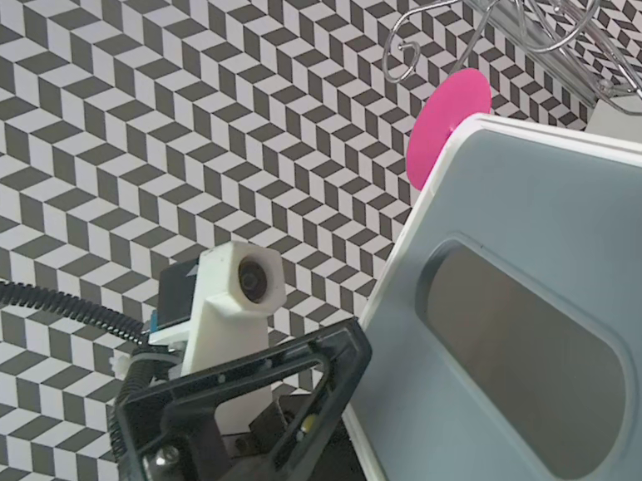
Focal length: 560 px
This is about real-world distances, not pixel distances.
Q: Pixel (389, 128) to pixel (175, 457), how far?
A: approximately 22.7 inches
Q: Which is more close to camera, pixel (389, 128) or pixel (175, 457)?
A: pixel (175, 457)
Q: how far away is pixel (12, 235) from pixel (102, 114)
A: approximately 5.2 inches
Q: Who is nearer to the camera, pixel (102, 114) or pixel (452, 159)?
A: pixel (452, 159)
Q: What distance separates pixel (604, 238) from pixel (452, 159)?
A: approximately 3.8 inches
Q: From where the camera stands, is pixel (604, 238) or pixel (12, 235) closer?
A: pixel (604, 238)
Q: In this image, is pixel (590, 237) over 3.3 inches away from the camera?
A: yes
